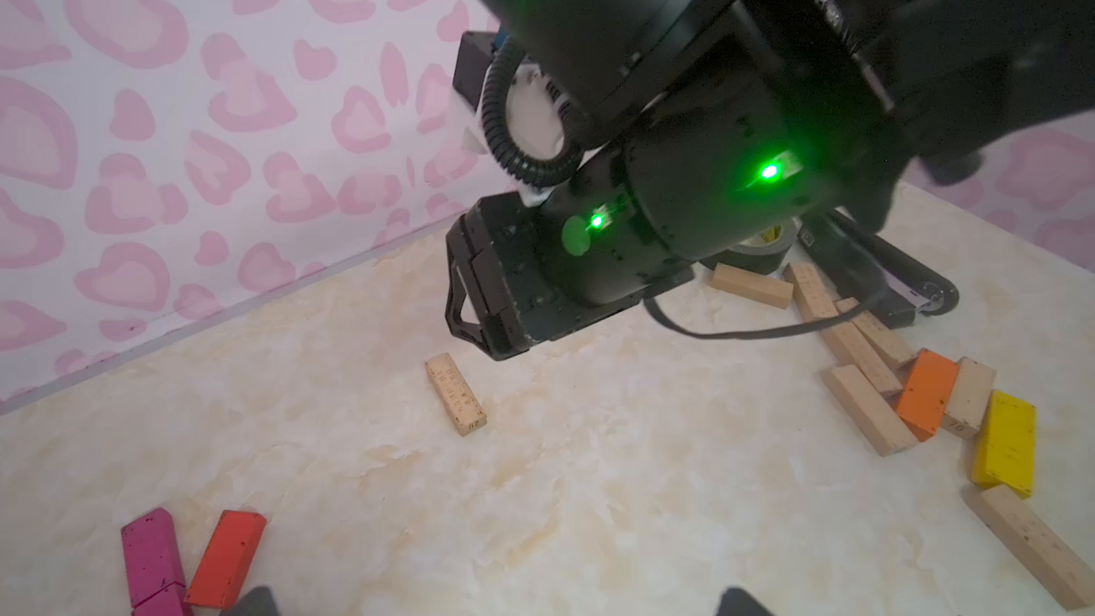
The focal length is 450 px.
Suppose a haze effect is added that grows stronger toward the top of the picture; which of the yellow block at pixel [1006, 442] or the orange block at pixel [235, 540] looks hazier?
the yellow block
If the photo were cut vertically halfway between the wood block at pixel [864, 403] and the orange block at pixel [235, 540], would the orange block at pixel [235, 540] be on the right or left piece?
left
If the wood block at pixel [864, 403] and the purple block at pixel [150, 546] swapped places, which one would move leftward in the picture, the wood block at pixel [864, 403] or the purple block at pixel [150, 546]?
the wood block
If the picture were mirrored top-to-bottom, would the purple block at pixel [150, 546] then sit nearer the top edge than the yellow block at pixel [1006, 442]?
yes
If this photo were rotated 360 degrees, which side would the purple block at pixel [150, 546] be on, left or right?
left
